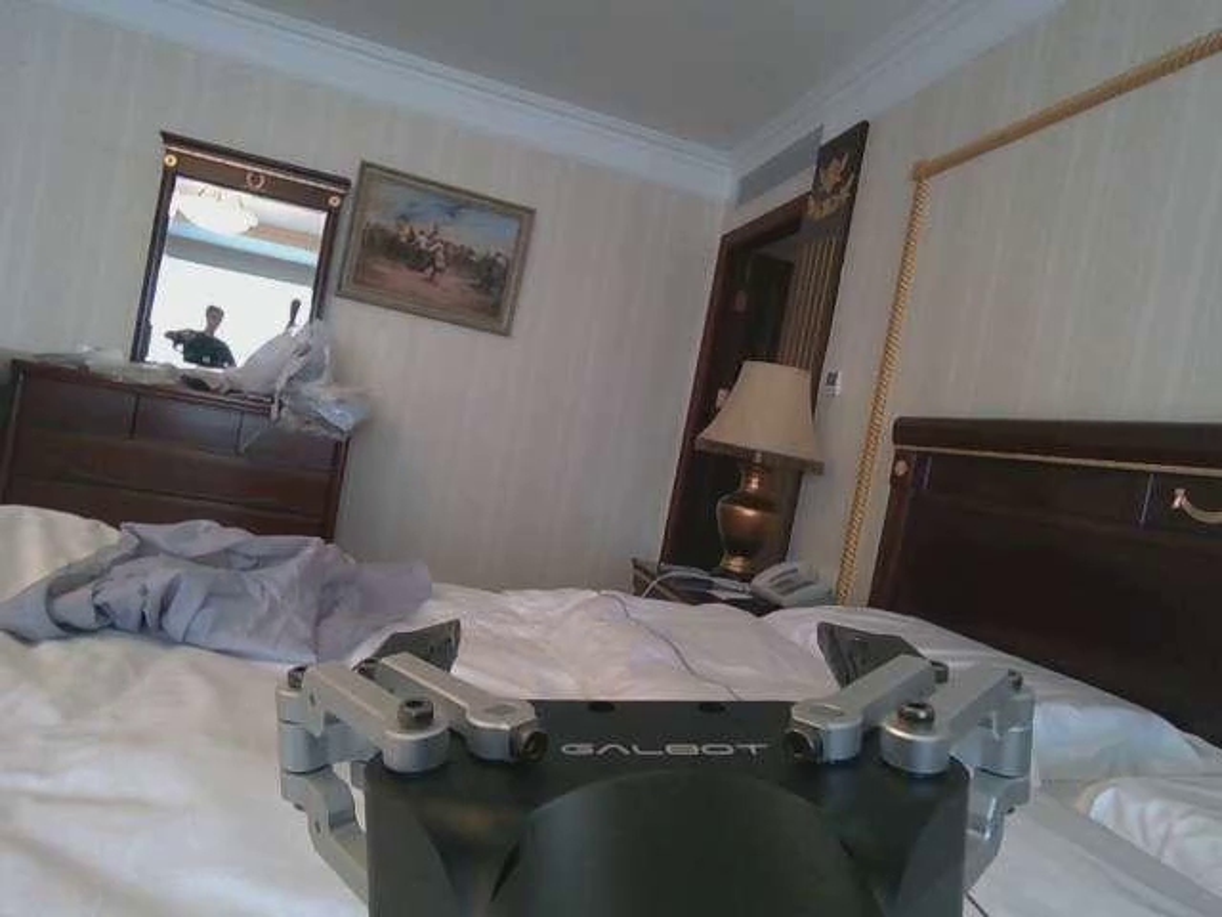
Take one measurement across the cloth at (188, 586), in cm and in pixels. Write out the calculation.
Real size ≈ 57.3 cm
Opposite edges: (51, 575), (416, 605)
Size in the image = √((416 - 51)² + (605 - 575)²) = 366 px
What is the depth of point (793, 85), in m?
2.847
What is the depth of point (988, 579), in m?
1.682
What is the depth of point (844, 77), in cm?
268.5
